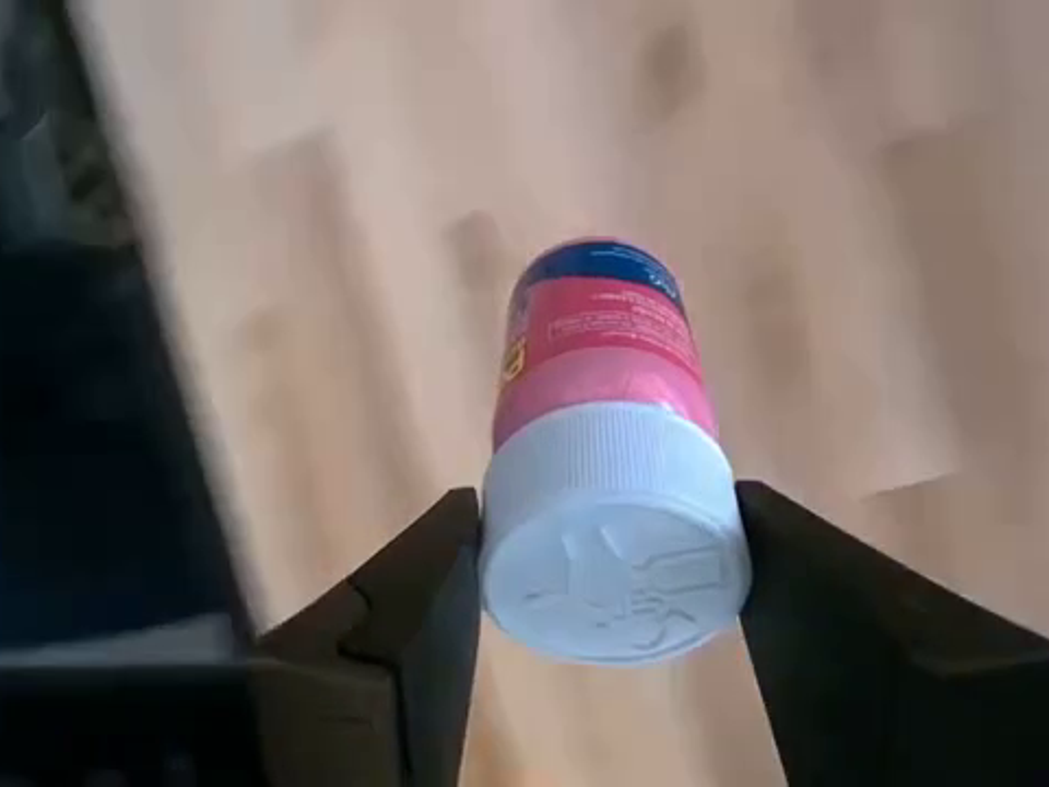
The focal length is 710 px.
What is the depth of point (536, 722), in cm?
32.7
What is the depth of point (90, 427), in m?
0.34
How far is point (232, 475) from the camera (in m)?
0.34
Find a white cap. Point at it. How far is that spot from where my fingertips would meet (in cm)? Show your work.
Where the fingertips would meet: pixel (610, 515), depth ≈ 10.9 cm
White cap: pixel (617, 556), depth ≈ 8.8 cm
Forward = object depth - fingertip depth = 8.8 - 10.9 = -2.1 cm
Right of the fingertips ≈ -0.1 cm
Down from the fingertips ≈ 0.2 cm
Distance = √(forward² + right² + down²) = √((-2.1)² + (-0.1)² + 0.2²) = 2.1 cm
